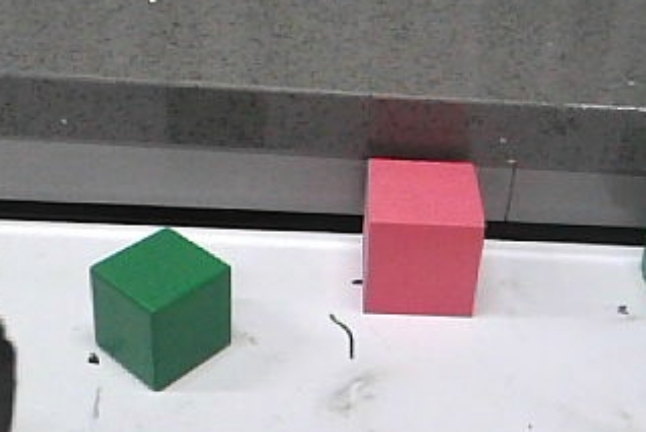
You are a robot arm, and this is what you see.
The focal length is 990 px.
Prompt: Width of the big pink block seen at 422,203 please. In mm, please. Answer in a sentence.
Response: In reality, the big pink block seen at 422,203 is 59 millimetres wide.

Prompt: To grasp the green cube seen at 160,295, what opening width is needed? In mm, please. Answer in a sentence.
Response: To fit around the green cube seen at 160,295, the fingers should spread 73 millimetres.

Prompt: How far from the green cube seen at 160,295 is the big pink block seen at 422,203? In mm, please. Answer in a sentence.
Response: The direct distance between the big pink block seen at 422,203 and the green cube seen at 160,295 works out to 140 millimetres.

